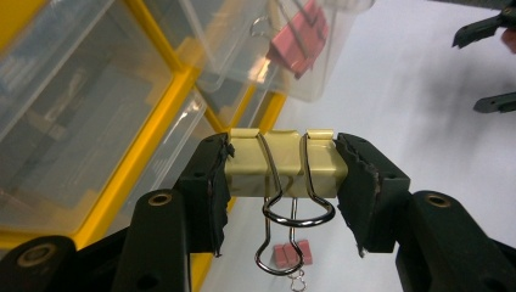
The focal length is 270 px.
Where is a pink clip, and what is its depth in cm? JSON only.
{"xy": [298, 43], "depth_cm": 11.5}
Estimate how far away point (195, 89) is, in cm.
19.1
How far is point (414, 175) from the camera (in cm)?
33.4
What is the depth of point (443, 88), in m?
0.373
